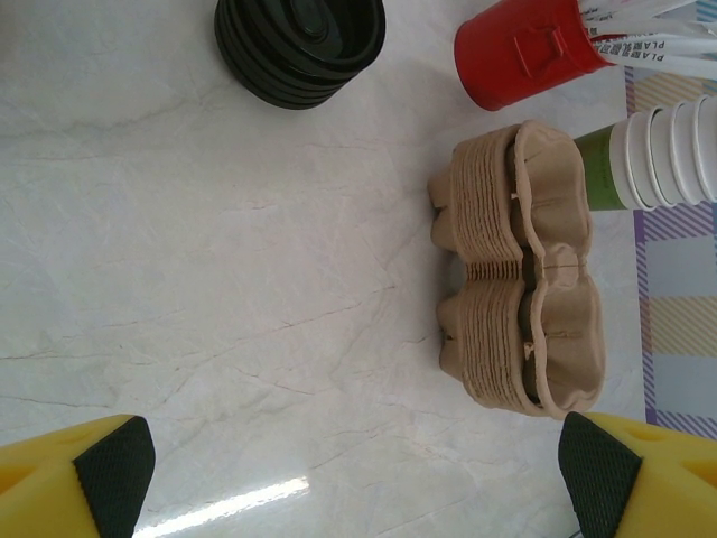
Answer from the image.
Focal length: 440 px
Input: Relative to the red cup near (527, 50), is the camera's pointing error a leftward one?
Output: yes
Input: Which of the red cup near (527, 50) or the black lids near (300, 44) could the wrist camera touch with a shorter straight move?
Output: the black lids
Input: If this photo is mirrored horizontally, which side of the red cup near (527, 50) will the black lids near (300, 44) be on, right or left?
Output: right
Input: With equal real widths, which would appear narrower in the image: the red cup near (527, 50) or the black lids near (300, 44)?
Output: the red cup
